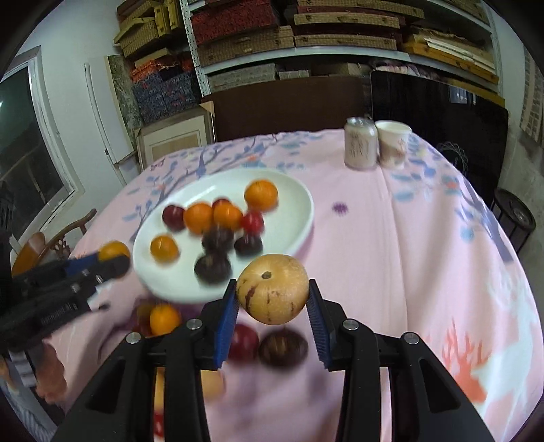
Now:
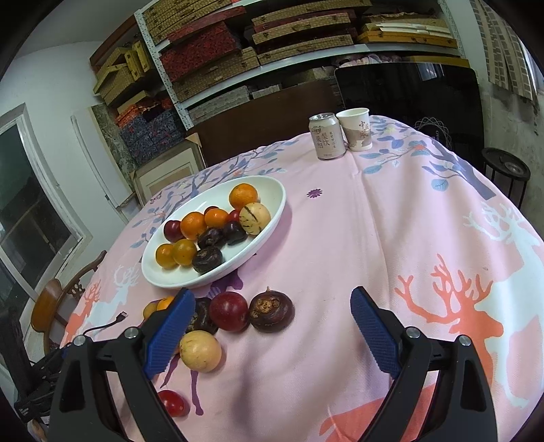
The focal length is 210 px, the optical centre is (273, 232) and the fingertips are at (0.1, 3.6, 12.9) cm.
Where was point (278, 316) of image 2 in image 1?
[292, 358]
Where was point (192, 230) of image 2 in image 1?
[196, 223]
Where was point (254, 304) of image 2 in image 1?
[267, 342]
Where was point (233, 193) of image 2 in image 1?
[250, 189]
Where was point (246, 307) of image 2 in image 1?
[257, 343]
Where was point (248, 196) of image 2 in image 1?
[268, 197]
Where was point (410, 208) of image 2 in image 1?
[439, 256]
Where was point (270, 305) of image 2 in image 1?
[284, 347]
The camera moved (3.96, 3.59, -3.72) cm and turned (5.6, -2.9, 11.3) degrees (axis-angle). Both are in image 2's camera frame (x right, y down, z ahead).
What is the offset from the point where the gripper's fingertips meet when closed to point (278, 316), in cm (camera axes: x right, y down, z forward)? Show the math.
In image 1: (292, 358)
Lens distortion: too large to triangulate
Estimated depth ≈ 17.1 cm
Right of the camera ≈ 0.4 cm
Down from the camera ≈ 7.3 cm
Offset = (right, down, depth) - fingertips = (0.4, 7.3, 17.1) - (0.1, 3.6, 12.9) = (0.3, 3.7, 4.2) cm
Would the fingertips close on that exact spot? no
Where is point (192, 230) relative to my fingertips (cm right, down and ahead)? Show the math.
In image 1: (196, 223)
Lens distortion: small
With the camera's turn undone = (196, 223) rotated by (-5.6, 2.9, -11.3) degrees = (209, 257)
Shift in y = 257 - 230 = 27 px
Pixels from centre = 257 - 232 = 25 px
Depth = (focal length × move down - pixels from centre × move ahead) / shift = (210 × 3.59 - 25 × (-3.72)) / 27 = (753.9 - (-93)) / 27 = 846.9 / 27 = 31.4 cm
Right of the camera ≈ -12.8 cm
Down from the camera ≈ -0.3 cm
Offset = (right, down, depth) - fingertips = (-12.8, -0.3, 31.4) - (0.1, 3.6, 12.9) = (-12.9, -3.9, 18.5) cm
Would the fingertips close on that exact spot? no
